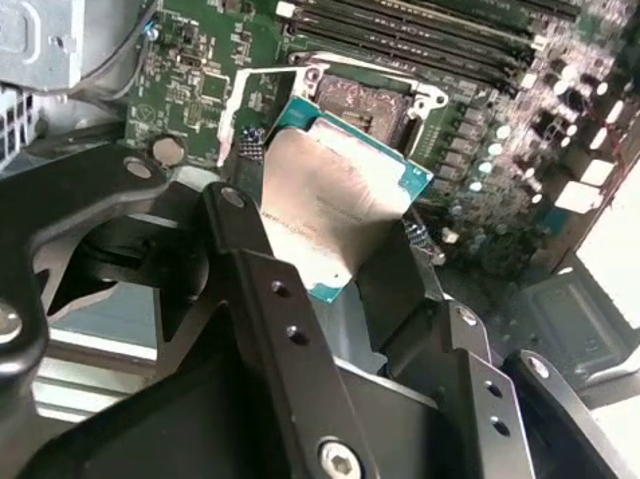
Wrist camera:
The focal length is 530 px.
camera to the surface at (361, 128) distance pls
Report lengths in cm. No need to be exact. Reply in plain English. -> 35 centimeters or so.
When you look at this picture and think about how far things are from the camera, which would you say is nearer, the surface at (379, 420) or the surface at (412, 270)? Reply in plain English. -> The surface at (379, 420) is the nearer one.
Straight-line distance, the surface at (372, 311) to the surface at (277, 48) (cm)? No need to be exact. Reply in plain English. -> Roughly 22 centimeters in a straight line.
